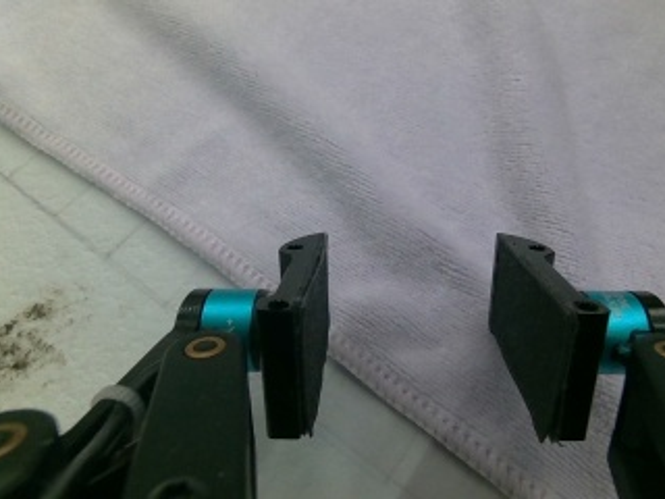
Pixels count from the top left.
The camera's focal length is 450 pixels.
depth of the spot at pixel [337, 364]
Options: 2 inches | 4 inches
4 inches
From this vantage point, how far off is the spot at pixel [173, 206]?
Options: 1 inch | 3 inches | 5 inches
5 inches
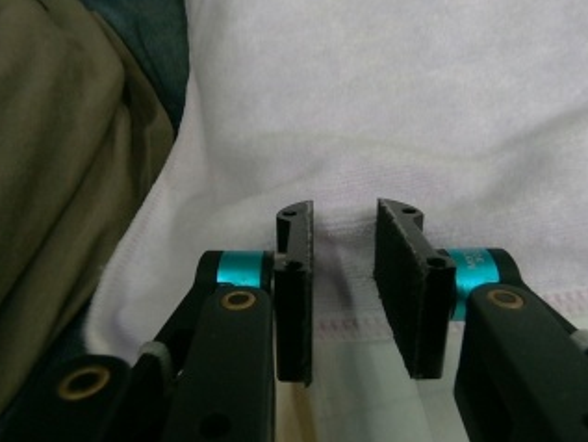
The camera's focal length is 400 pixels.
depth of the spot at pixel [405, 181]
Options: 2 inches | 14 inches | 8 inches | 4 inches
4 inches
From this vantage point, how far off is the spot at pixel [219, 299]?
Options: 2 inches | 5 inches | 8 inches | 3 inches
3 inches
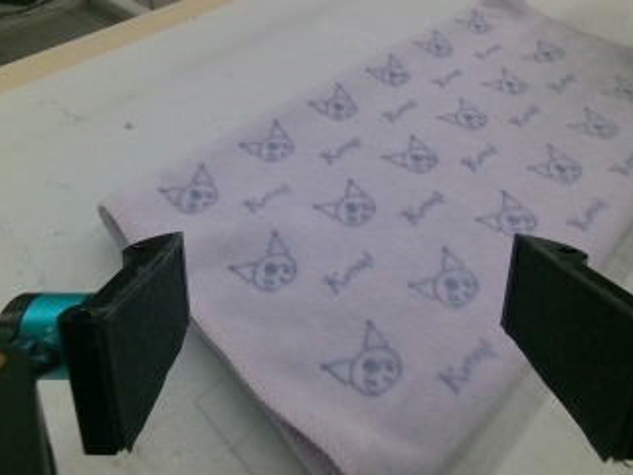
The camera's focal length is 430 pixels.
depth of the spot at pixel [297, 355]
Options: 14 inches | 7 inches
7 inches
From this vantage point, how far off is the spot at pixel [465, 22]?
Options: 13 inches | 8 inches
13 inches
